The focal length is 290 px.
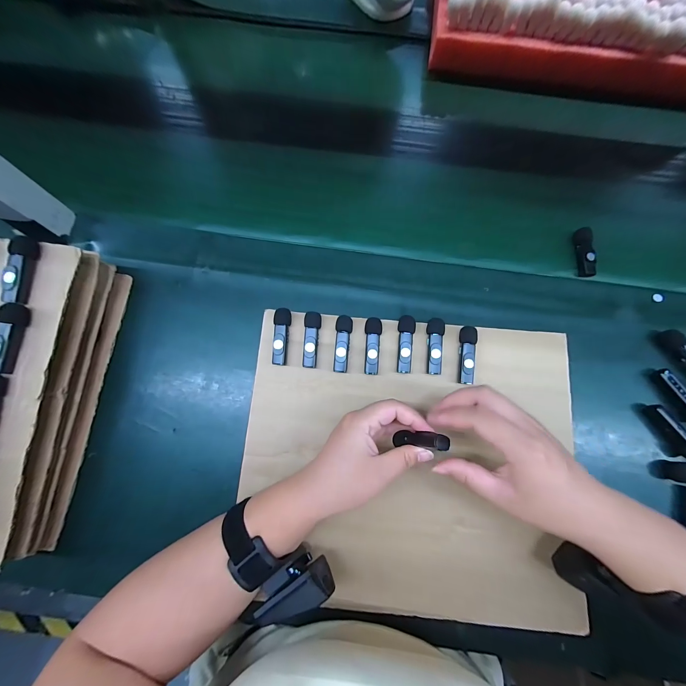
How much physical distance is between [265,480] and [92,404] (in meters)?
0.213

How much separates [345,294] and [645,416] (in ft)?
1.206

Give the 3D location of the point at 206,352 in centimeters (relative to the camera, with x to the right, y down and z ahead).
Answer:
(-16.0, 1.1, 34.0)

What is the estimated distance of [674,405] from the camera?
0.323 m

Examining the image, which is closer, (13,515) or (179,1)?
(13,515)

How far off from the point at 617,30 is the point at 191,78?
682 millimetres

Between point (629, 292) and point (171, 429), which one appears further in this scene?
point (629, 292)

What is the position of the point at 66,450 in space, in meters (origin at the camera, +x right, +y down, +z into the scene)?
(-0.285, 0.111, 0.300)

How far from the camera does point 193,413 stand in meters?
0.327

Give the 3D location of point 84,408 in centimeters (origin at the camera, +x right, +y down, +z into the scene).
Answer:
(-28.0, 7.1, 31.5)

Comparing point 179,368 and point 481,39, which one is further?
point 481,39

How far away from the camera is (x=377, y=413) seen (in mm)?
258

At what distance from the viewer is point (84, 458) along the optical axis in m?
0.314

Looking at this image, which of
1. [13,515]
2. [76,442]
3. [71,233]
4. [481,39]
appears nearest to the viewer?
[13,515]

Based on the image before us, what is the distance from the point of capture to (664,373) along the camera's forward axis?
32.6 cm

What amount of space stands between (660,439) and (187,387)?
53.2 centimetres

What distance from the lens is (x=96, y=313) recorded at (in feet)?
1.031

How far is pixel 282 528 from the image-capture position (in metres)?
0.245

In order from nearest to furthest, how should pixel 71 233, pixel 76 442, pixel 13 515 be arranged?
1. pixel 13 515
2. pixel 76 442
3. pixel 71 233

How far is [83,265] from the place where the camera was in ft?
0.967

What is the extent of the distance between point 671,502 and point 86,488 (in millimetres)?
629

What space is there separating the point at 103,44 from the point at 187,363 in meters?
0.601

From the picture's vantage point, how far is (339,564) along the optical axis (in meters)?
0.296
